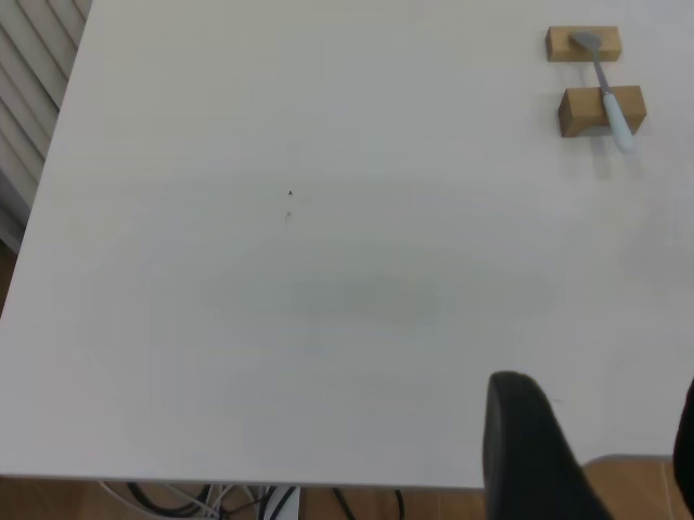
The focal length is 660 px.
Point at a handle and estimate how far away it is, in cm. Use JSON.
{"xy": [622, 135], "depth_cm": 53.2}
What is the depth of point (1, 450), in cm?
47.3
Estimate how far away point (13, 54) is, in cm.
76.3
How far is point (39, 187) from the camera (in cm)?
57.2
